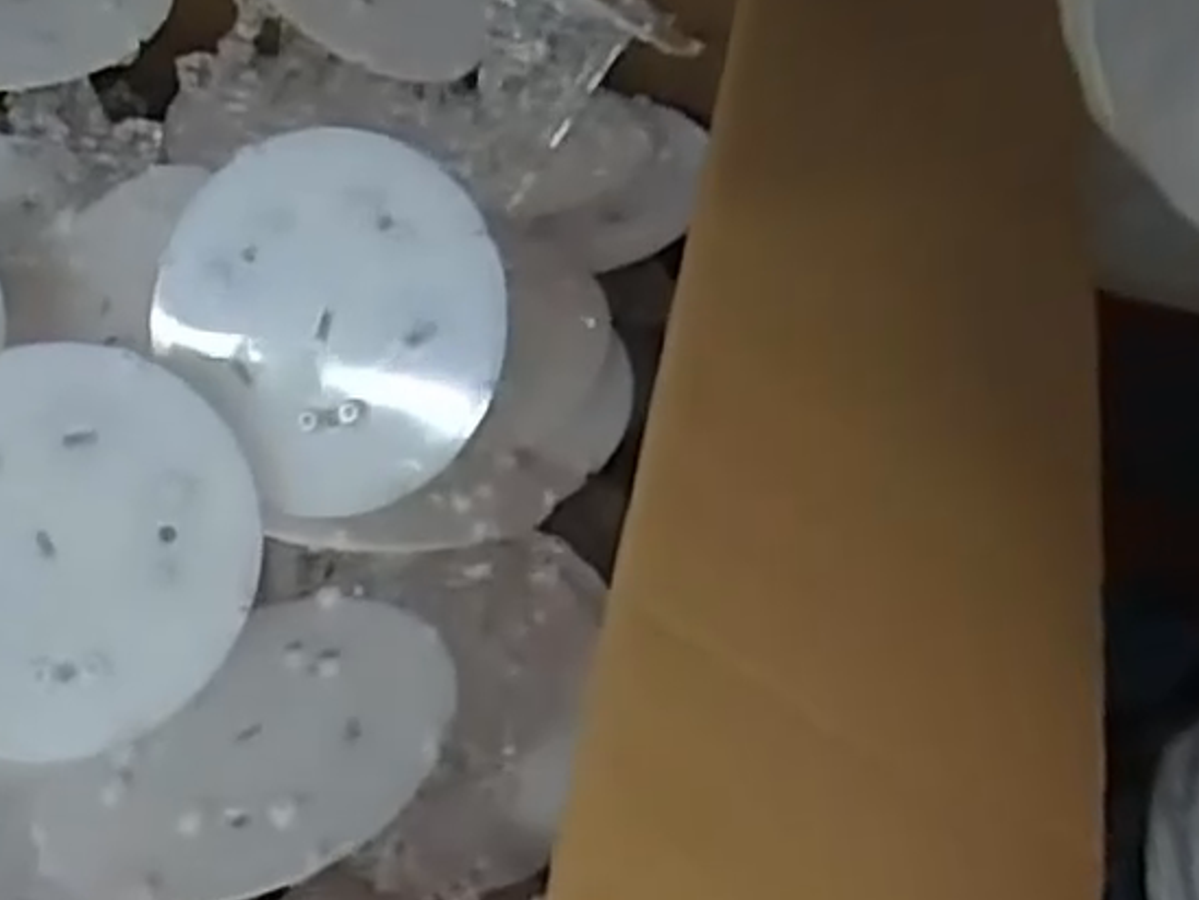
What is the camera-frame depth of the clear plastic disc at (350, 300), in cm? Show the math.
Edge pixels: (329, 128), (329, 518)
True size across the line of sight ~ 13.3 cm
Size in the image = 518 - 128 = 390 px
Focal length ~ 1460 px
Depth = focal length * true size / size in the image = 1460 * 13.3 / 390 = 49.8 cm
